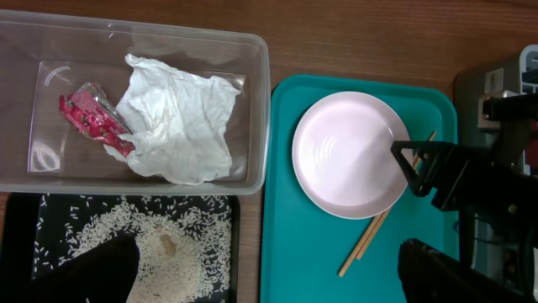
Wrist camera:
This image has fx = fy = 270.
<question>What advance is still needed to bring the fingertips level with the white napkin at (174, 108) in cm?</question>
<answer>Estimated 29.1 centimetres.</answer>
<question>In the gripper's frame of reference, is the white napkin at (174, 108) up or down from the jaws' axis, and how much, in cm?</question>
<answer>You'd move 3.8 centimetres down.</answer>
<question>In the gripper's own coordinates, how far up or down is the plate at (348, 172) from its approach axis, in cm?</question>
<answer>The gripper should go 13.7 centimetres down.</answer>
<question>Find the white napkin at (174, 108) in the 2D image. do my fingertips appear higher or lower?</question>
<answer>In the 2D image, the fingertips appear lower than the white napkin at (174, 108).</answer>
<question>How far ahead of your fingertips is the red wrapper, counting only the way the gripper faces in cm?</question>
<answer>Around 26.0 centimetres forward.</answer>
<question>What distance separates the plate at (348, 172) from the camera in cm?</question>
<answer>It's 41.5 centimetres away.</answer>
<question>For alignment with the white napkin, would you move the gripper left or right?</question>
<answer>From what I can see, left.</answer>
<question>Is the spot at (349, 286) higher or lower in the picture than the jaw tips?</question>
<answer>The spot at (349, 286) is lower in the picture.</answer>
